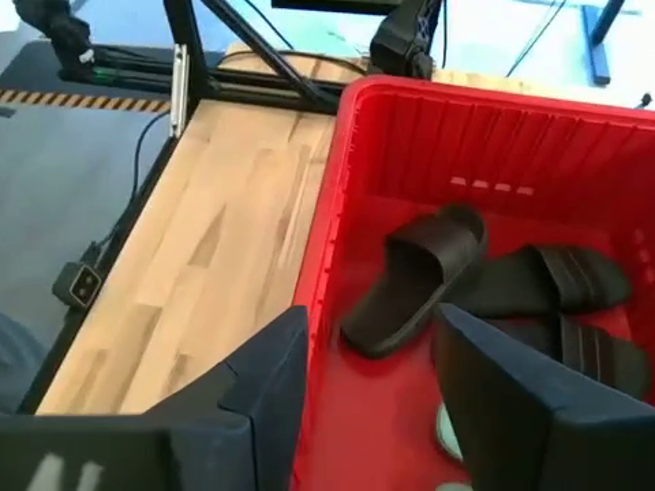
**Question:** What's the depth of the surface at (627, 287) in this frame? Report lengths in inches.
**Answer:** 23.1 inches

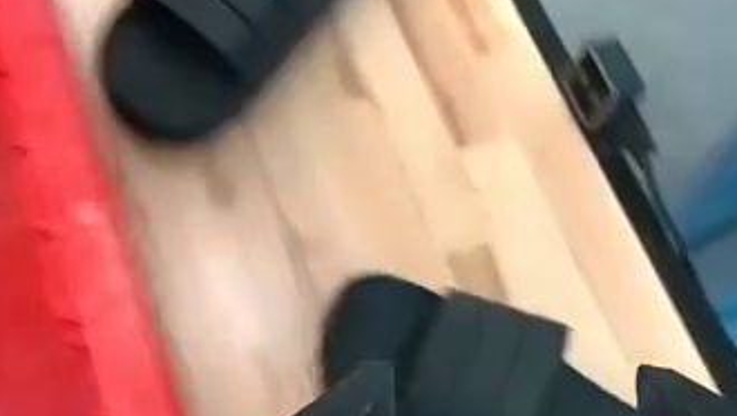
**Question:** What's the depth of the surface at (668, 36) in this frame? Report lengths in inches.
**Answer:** 73.4 inches

